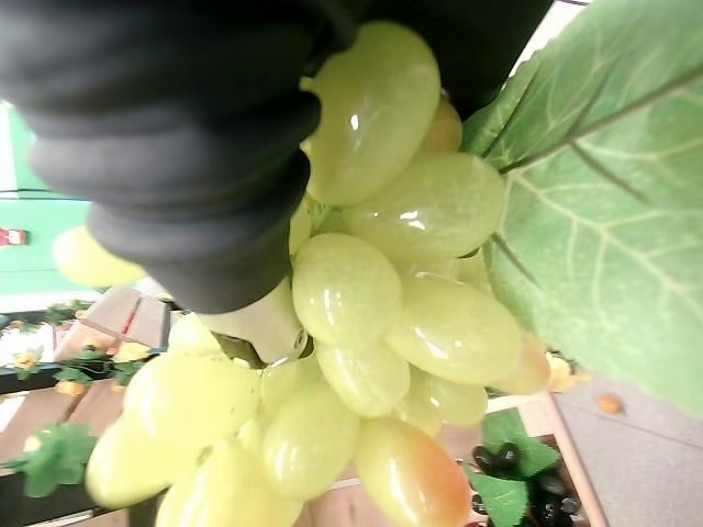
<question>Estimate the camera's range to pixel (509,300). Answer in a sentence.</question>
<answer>I'd say 85mm.</answer>
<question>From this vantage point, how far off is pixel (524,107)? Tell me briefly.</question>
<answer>77mm, roughly.</answer>
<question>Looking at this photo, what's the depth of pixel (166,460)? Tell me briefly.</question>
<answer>Close to 94mm.</answer>
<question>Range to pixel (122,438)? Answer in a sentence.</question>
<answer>It's 95mm away.</answer>
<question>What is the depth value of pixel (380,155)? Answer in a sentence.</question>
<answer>I'd estimate 74mm.</answer>
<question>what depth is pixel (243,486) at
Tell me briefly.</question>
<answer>About 88mm from the camera.</answer>
